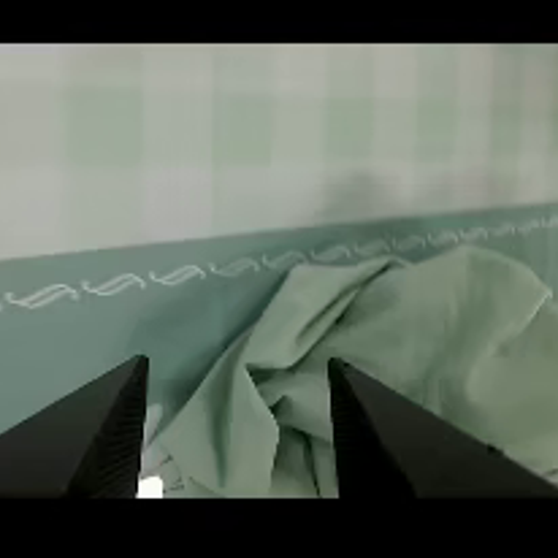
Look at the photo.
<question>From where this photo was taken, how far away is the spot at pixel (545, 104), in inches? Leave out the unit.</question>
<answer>20.7</answer>
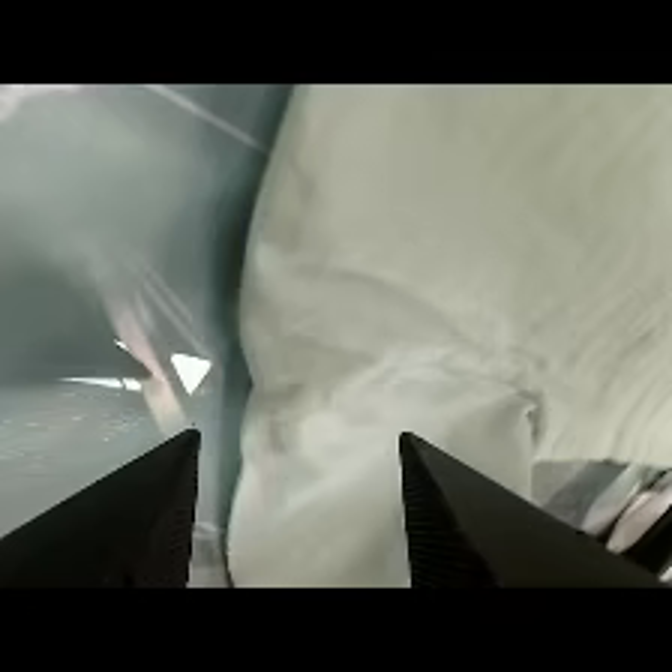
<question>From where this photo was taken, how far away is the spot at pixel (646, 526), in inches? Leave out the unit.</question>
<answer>29.1</answer>
